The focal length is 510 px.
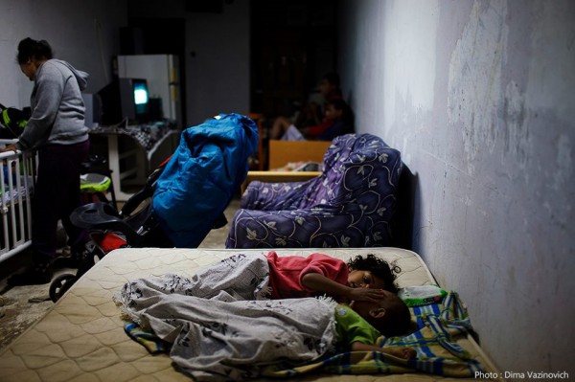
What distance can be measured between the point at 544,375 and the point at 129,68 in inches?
229

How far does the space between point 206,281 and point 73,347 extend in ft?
1.62

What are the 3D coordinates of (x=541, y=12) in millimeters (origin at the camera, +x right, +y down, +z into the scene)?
(642, -450, 1283)

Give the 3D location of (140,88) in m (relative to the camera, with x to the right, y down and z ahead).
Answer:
(-1.62, -1.13, 5.59)

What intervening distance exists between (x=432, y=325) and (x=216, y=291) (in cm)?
77

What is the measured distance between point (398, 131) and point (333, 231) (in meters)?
0.85

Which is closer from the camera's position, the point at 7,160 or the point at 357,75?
the point at 7,160

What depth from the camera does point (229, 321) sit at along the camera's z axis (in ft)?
5.22

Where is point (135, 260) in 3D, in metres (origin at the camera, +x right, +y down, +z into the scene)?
(-0.69, 0.32, 2.32)

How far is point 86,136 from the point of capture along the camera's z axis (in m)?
3.32

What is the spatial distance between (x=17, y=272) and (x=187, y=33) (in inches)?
194

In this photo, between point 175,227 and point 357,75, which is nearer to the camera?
point 175,227

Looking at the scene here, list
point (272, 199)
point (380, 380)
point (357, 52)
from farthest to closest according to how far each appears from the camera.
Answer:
1. point (357, 52)
2. point (272, 199)
3. point (380, 380)

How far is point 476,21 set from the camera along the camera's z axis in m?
1.74

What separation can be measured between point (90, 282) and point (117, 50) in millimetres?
5087

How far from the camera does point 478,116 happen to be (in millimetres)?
1703

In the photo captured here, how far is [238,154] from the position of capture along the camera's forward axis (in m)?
2.91

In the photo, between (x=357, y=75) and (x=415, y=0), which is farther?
(x=357, y=75)

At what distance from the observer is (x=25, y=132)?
2.99m

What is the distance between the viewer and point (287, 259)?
2.03 metres

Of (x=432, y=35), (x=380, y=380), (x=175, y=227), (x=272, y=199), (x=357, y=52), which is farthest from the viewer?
(x=357, y=52)

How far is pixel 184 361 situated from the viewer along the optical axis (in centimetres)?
148

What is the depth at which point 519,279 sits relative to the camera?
1409mm
